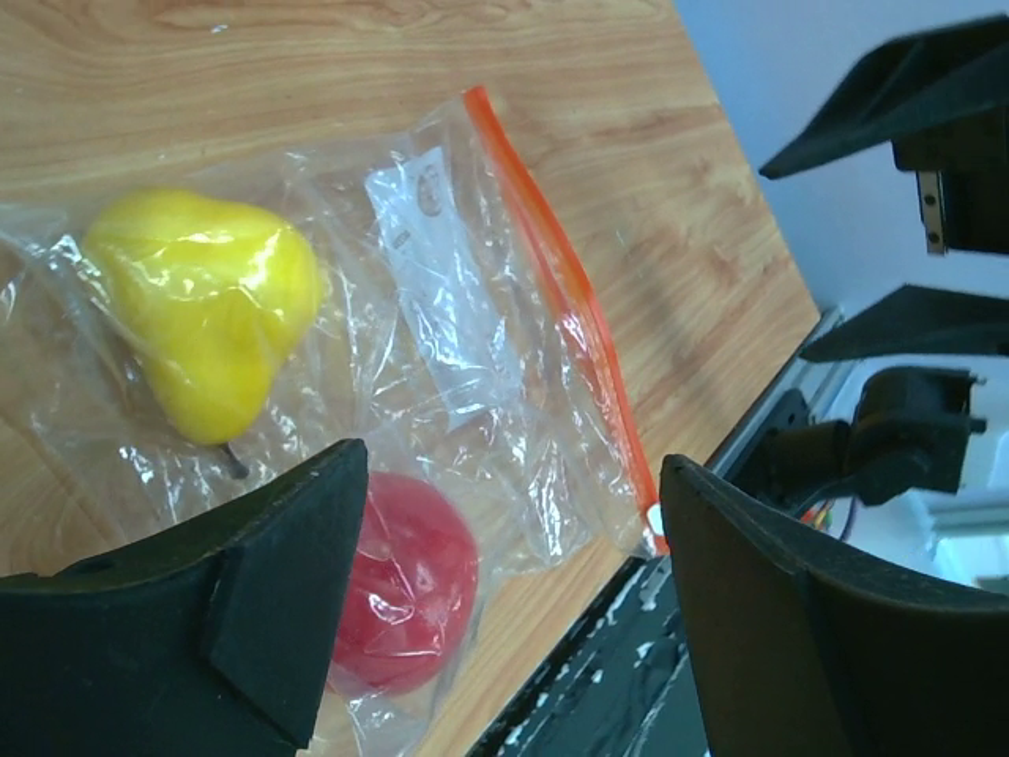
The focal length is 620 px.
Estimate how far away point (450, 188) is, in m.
0.352
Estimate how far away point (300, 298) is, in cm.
22.0
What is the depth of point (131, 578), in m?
0.067
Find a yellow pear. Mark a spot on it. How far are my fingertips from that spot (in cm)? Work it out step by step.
Where the fingertips would meet: pixel (511, 461), depth ≈ 14.9 cm
Yellow pear: pixel (212, 284), depth ≈ 19.4 cm
Forward = object depth - fingertip depth = 19.4 - 14.9 = 4.5 cm
Right of the fingertips ≈ -9.5 cm
Down from the fingertips ≈ -5.0 cm
Total distance = √(forward² + right² + down²) = √(4.5² + (-9.5)² + (-5.0)²) = 11.6 cm
